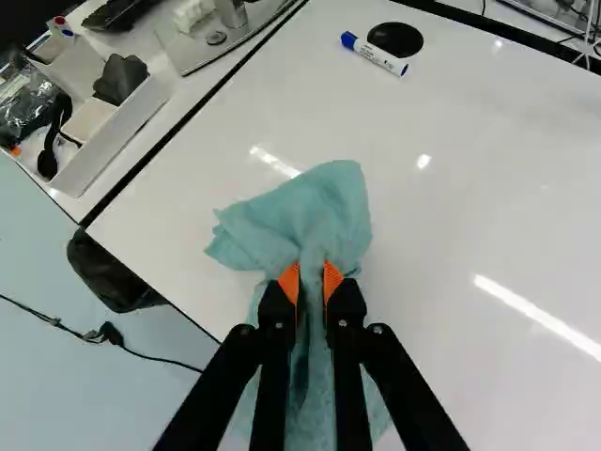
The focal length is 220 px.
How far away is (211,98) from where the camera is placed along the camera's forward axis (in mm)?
344

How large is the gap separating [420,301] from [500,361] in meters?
0.089

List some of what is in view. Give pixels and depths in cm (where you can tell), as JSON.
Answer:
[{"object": "towel", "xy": [315, 211]}, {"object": "tray", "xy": [114, 127], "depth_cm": 36.2}, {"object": "marker", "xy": [375, 55], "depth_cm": 33.4}]

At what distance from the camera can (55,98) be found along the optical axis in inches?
14.91

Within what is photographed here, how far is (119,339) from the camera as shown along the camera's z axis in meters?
0.986

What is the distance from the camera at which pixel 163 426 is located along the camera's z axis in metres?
0.879

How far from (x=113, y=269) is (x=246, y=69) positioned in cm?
70.8

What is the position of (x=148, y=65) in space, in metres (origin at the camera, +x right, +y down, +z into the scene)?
(-0.326, -0.347, 0.452)

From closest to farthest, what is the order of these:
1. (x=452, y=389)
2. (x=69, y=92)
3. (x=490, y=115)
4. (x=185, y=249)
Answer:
(x=452, y=389) < (x=185, y=249) < (x=490, y=115) < (x=69, y=92)

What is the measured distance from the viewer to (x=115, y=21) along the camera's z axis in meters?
0.474

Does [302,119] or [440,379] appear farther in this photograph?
[302,119]

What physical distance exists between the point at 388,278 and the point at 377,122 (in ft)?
0.700

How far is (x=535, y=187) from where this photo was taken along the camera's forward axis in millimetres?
263

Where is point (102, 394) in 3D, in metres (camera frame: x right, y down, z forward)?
(-0.875, 0.686, 0.929)

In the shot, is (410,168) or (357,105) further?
(357,105)

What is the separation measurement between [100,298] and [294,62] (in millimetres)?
814

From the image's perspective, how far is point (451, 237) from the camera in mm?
251

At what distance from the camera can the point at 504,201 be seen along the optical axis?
0.260 metres
